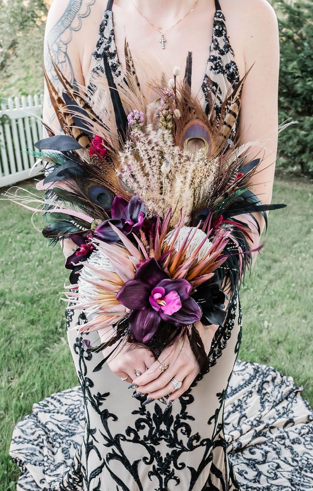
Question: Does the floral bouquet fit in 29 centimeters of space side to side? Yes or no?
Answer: no

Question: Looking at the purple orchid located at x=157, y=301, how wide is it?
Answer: approximately 11.4 centimeters

